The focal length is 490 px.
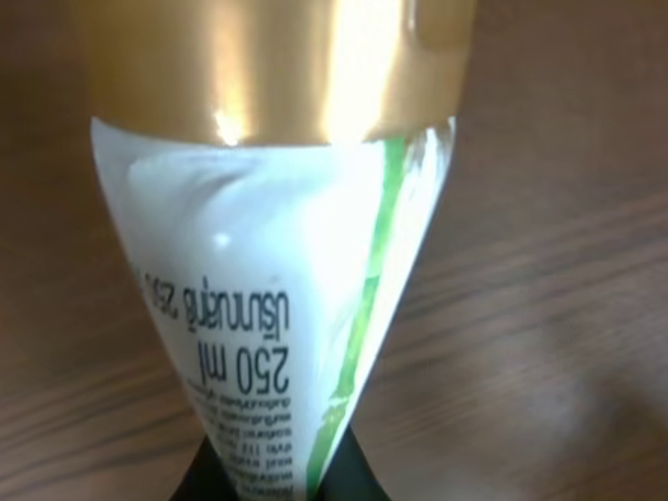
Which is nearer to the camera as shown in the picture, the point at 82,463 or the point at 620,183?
the point at 82,463

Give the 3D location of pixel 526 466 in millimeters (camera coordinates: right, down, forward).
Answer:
(75, 85, 201)

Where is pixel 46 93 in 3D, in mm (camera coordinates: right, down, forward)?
(-93, -51, 149)

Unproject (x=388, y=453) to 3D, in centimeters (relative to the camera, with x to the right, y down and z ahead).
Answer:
(2.0, 7.5, 18.6)

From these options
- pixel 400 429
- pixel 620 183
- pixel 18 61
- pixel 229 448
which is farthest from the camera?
pixel 620 183

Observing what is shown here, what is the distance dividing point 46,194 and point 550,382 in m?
0.198

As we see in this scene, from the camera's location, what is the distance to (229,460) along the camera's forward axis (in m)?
0.066

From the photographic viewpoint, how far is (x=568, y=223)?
20.2 cm

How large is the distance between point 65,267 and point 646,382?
229 mm

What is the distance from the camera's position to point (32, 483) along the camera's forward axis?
0.152m

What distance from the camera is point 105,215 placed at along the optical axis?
15.6 cm

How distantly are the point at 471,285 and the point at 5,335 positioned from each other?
164 millimetres

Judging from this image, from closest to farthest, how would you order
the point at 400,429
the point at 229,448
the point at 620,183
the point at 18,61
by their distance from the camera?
the point at 229,448, the point at 18,61, the point at 400,429, the point at 620,183

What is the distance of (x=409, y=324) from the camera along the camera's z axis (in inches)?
7.32

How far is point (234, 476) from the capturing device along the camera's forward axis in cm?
6.5

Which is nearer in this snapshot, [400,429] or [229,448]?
[229,448]

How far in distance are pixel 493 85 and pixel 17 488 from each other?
0.720 feet

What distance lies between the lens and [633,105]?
0.686 feet

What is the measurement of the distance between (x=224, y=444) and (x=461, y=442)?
0.469ft

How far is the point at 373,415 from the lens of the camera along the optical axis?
18.3 cm

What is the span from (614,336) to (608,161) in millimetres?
71

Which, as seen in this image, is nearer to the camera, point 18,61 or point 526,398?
point 18,61

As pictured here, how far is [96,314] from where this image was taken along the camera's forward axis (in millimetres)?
156
